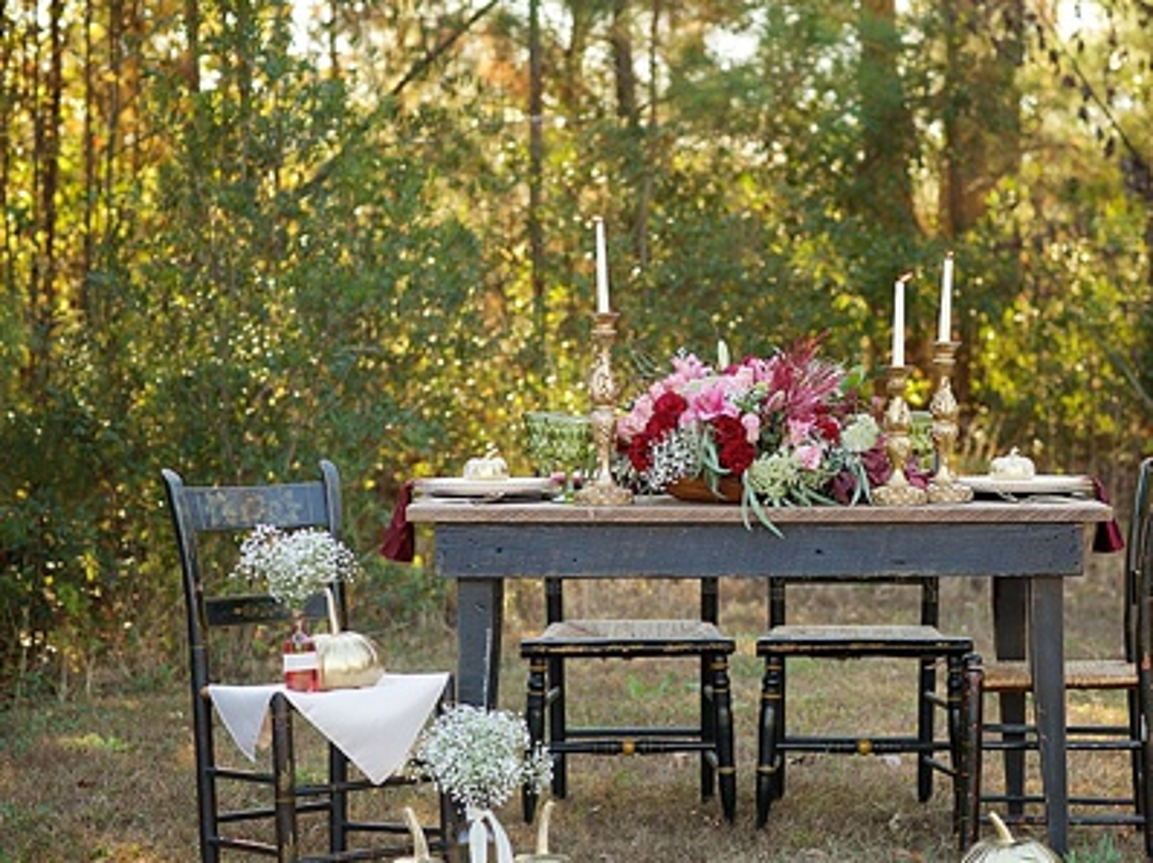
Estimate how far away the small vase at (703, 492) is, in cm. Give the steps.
Opposite edges: (665, 490), (743, 490)
Actual size ≈ 18.3 cm
Size in the image = 743 - 665 = 78 px
Focal length ≈ 2230 px
Distance = focal length * actual size / size in the image = 2230 * 18.3 / 78 = 523.2 cm
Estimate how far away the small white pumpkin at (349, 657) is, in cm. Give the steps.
Opposite edges: (318, 660), (383, 661)
Actual size ≈ 14.5 cm
Size in the image = sqrt((383 - 318)^2 + (661 - 660)^2) = 65 px
Distance = focal length * actual size / size in the image = 2230 * 14.5 / 65 = 497.5 cm
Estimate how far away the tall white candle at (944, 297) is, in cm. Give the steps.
Opposite edges: (949, 252), (944, 343)
Actual size ≈ 21.5 cm
Size in the image = sqrt((949 - 944)^2 + (343 - 252)^2) = 91 px
Distance = focal length * actual size / size in the image = 2230 * 21.5 / 91 = 526.9 cm
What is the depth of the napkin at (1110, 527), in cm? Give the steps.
Opposite edges: (1095, 476), (1097, 553)
Actual size ≈ 19.9 cm
Size in the image = sqrt((1097 - 1095)^2 + (553 - 476)^2) = 77 px
Distance = focal length * actual size / size in the image = 2230 * 19.9 / 77 = 576.3 cm
